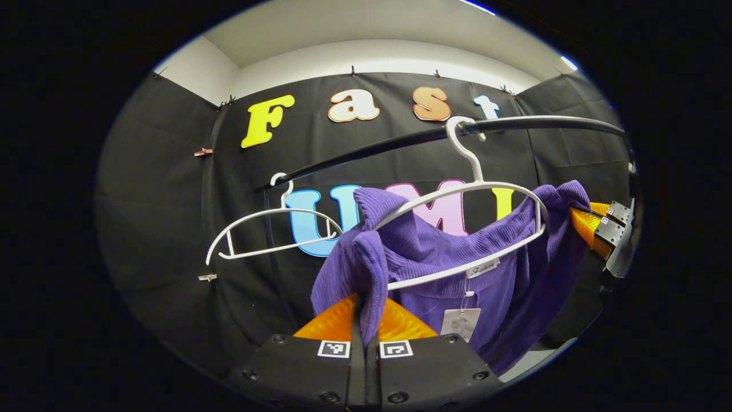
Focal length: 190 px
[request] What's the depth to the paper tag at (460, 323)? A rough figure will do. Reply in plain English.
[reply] 0.19 metres from the camera.
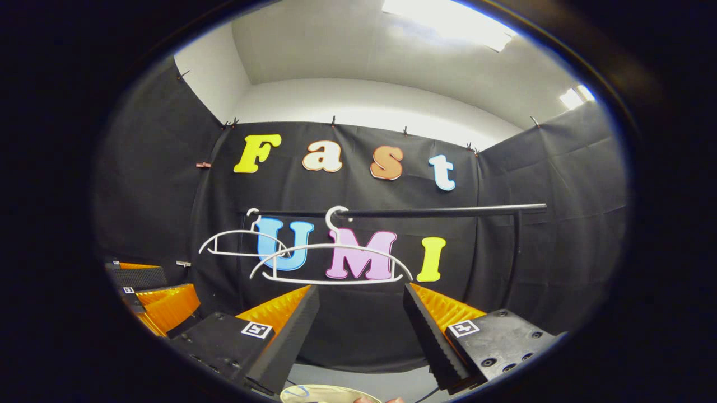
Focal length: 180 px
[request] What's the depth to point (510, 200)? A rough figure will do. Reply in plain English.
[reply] 0.83 metres from the camera.
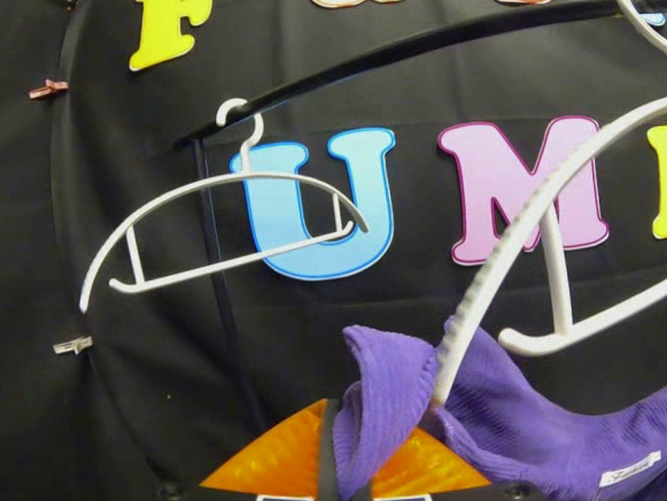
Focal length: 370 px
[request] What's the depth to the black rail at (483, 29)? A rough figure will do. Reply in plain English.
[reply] 0.19 metres from the camera.
